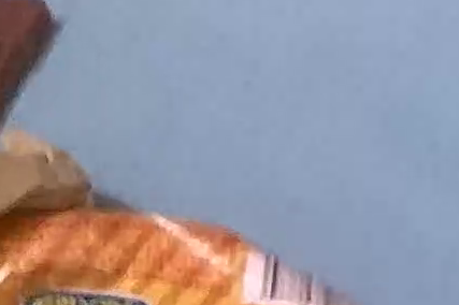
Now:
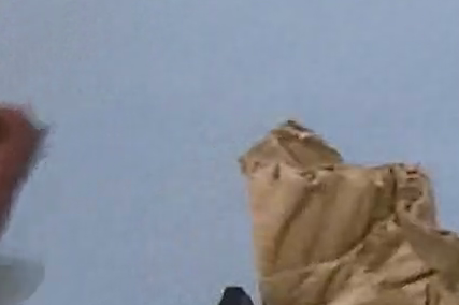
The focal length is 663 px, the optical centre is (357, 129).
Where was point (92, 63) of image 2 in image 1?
out of view
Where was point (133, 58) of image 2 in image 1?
out of view
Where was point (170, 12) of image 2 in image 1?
out of view
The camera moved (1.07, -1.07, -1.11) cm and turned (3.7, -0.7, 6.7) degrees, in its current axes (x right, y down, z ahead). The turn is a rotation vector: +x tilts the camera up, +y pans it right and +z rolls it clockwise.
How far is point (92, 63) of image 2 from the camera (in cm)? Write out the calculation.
Match in image 1: out of view, so can't triangulate
Depth ≈ 27.1 cm
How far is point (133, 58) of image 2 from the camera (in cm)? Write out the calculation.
Match in image 1: out of view, so can't triangulate
Depth ≈ 27.4 cm
